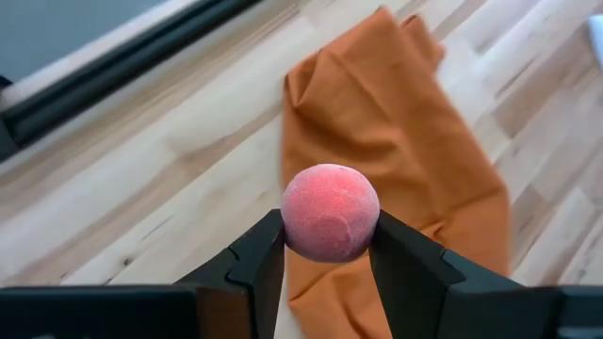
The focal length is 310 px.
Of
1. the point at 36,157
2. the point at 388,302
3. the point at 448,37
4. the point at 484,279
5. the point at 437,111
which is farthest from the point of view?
the point at 448,37

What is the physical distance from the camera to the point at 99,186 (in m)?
0.23

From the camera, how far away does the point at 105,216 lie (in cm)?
22.8

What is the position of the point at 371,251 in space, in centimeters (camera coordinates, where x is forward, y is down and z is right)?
(9.7, 2.5, 2.2)

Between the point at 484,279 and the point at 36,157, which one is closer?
the point at 484,279

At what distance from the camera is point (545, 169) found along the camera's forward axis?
1.106ft

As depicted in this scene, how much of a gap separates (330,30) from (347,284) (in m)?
0.24

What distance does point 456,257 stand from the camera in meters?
0.07

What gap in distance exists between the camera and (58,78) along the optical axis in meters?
0.23

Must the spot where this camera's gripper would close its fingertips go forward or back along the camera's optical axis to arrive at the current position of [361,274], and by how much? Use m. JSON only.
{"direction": "forward", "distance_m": 0.127}

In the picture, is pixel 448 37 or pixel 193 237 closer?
pixel 193 237

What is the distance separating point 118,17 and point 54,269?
204mm

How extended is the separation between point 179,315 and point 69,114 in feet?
0.89

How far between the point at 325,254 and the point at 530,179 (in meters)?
0.34

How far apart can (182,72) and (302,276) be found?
200mm

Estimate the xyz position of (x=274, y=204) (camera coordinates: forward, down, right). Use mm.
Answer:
(259, 27, -25)

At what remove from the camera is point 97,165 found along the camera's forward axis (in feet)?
0.76

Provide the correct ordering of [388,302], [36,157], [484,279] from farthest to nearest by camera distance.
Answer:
[36,157], [388,302], [484,279]

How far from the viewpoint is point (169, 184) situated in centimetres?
24.2

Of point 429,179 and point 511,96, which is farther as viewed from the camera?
point 511,96

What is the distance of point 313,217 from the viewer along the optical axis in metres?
0.09

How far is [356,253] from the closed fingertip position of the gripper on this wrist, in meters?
0.02

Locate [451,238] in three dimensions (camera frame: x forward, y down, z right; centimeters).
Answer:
(27.7, 6.0, 13.5)

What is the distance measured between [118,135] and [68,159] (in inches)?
1.53

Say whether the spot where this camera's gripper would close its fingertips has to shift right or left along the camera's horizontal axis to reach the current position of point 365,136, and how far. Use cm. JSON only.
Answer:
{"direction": "right", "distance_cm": 4.1}

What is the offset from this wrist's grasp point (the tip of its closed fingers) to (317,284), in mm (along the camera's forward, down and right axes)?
(124, 67, 1)

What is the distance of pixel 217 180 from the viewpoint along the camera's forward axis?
25.2 cm
